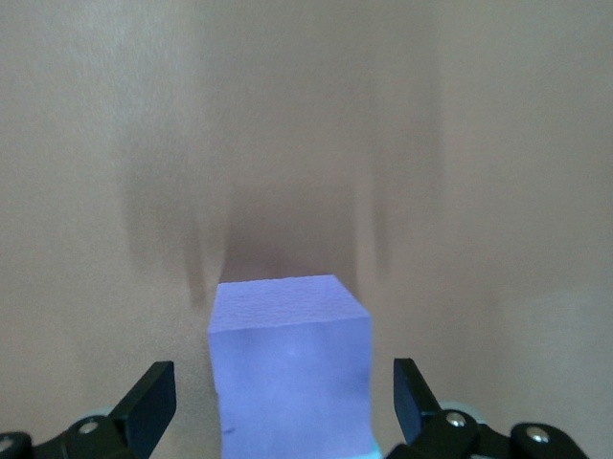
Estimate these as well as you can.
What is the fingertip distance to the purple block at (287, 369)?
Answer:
About 36 mm.
